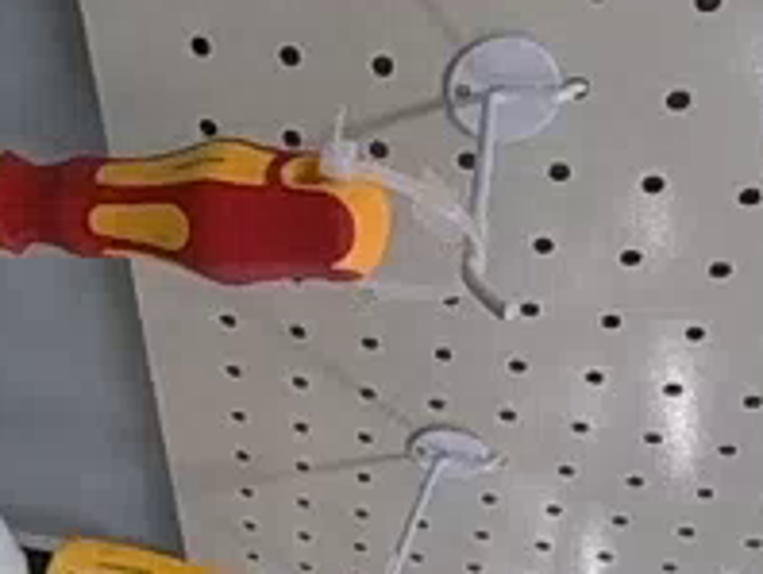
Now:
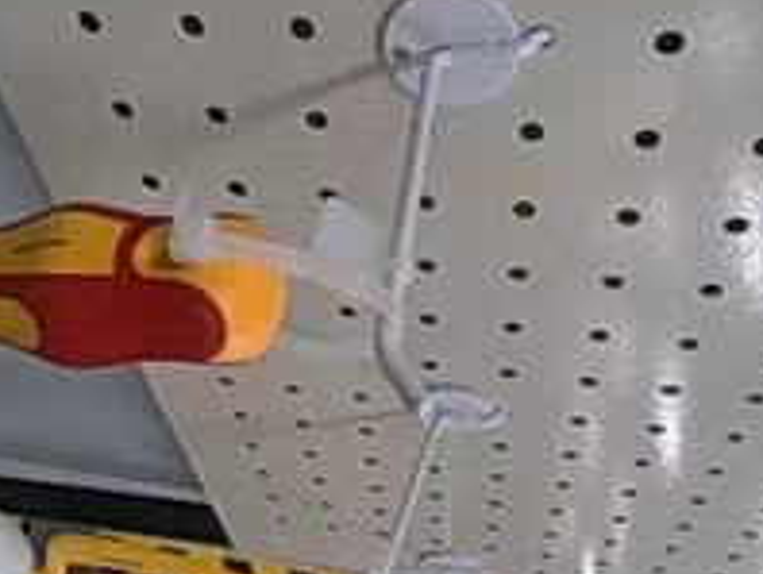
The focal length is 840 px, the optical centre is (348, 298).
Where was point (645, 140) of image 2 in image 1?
[652, 185]
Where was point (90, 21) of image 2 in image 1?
[201, 45]
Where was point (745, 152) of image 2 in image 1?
[732, 201]
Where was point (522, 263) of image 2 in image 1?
[534, 299]
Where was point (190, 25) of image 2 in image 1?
[288, 55]
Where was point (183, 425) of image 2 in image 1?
[181, 466]
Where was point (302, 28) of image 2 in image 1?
[382, 65]
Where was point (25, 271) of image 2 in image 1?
[187, 179]
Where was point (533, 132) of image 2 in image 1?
[560, 172]
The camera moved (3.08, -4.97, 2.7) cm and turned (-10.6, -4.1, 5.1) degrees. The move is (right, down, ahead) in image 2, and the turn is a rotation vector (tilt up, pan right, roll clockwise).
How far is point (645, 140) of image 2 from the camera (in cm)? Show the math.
Match in image 1: (652, 185)
Lens distortion: small
Corrected for the turn = (652, 185) rotated by (10.6, 4.1, -5.1) degrees = (719, -17)
Shift in y = -17 - 140 = -157 px
Pixels from centre = -17 - 298 = -315 px
Depth = (focal length * move down - pixels from centre * move ahead) / shift = (840 * (-4.97) - (-315) * 2.7) / (-157) = (-4174.8 - (-850.5)) / (-157) = -3324.3 / (-157) = 21.2 cm
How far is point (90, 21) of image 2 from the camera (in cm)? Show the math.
Match in image 1: (201, 45)
Lens distortion: small
Corrected for the turn = (201, 45) rotated by (10.6, 4.1, -5.1) degrees = (223, -120)
Shift in y = -120 - 21 = -141 px
Pixels from centre = -120 - 298 = -418 px
Depth = (focal length * move down - pixels from centre * move ahead) / shift = (840 * (-4.97) - (-418) * 2.7) / (-141) = (-4174.8 - (-1128.6)) / (-141) = -3046.2 / (-141) = 21.6 cm
